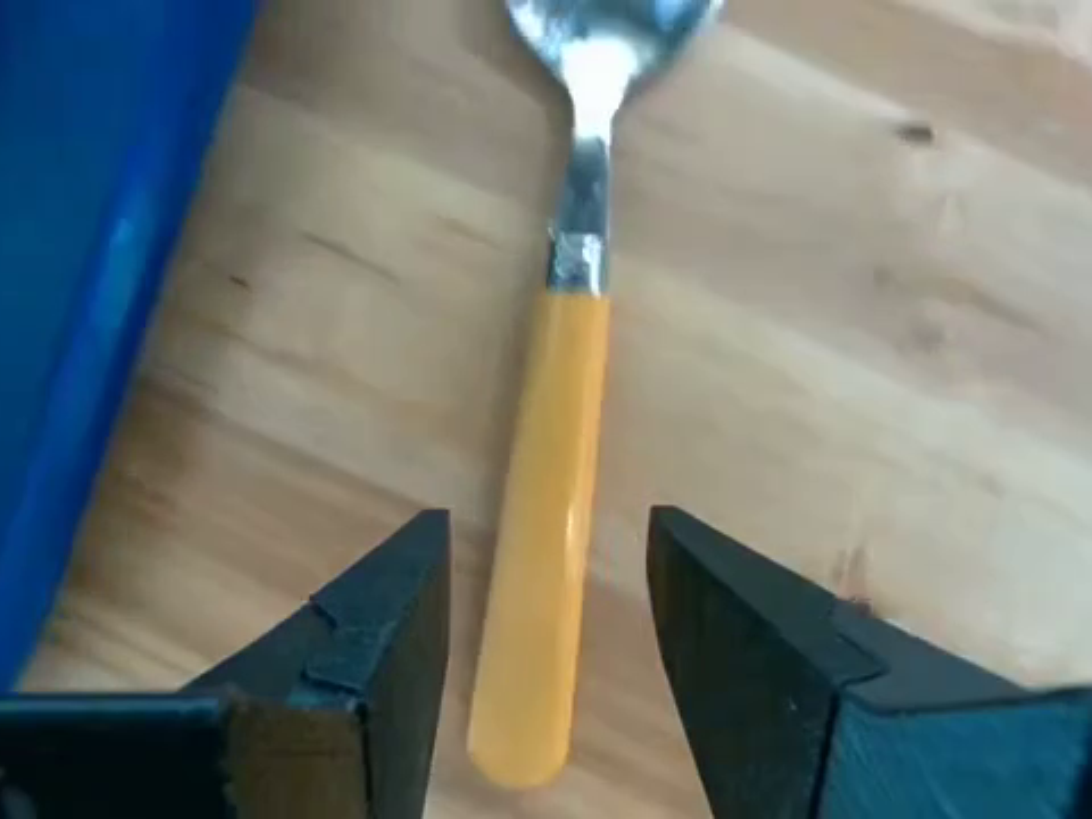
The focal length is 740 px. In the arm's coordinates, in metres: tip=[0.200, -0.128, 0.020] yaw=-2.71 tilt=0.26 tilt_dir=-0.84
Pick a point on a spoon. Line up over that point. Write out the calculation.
Spoon: pixel (547, 501)
Going straight down, the gripper lands at: (557, 495)
Gap right in the picture ≈ -0.002 m
Gap up in the picture ≈ -0.001 m
Picture right, in the arm's axes = (cos(yaw), sin(yaw)) = (cos(-2.71), sin(-2.71)) = (-0.908, -0.418)
Picture up, in the arm's axes = (-sin(yaw), cos(yaw)) = (0.418, -0.908)
Move = gap right * picture right + gap up * picture up = -0.002 * (-0.908, -0.418) + (-0.001) * (0.418, -0.908) = (0.001, 0.002) m
Goal = tip + move = (0.200, -0.128) + (0.001, 0.002) = (0.201, -0.126) m
Distance to move = sqrt(0.001^2 + 0.002^2) = 0.002 m
Already lined up (within 0.02 m)? 0.002 < 0.02, so yes
